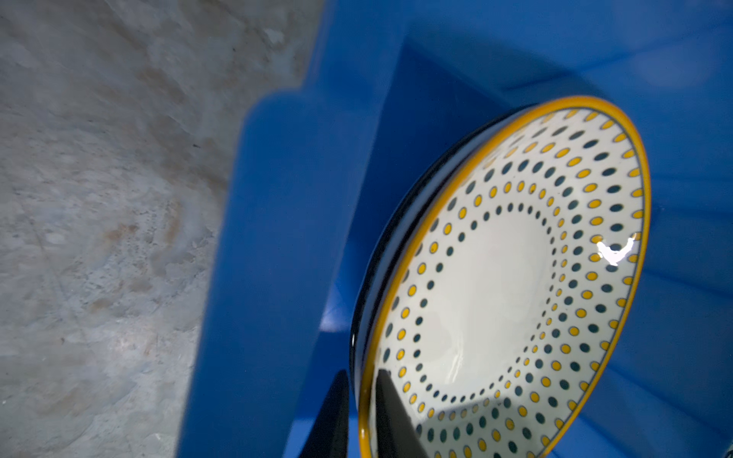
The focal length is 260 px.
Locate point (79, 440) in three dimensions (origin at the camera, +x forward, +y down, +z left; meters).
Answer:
(0.128, 0.096, 0.142)

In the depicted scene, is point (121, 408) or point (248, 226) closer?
point (248, 226)

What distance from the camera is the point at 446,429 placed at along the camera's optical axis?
156mm

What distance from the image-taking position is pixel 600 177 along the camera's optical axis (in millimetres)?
142

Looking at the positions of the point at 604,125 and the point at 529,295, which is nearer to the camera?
the point at 604,125

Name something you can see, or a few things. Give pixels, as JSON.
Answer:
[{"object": "dark-rimmed plate", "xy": [390, 234]}]

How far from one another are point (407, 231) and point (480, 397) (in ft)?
0.481

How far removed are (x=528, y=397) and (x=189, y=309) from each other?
223mm

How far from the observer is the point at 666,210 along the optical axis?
243mm

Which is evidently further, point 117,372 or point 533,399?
point 533,399

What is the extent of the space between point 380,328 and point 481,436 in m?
0.146

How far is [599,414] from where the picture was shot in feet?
0.845

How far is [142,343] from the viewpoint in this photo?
0.419ft

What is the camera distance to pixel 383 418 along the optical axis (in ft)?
0.235

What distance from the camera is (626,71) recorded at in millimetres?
103

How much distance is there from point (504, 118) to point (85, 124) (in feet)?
0.524

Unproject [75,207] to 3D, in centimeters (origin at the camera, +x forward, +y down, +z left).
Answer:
(10.6, -1.1, 11.8)

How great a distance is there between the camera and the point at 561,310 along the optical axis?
7.25 inches
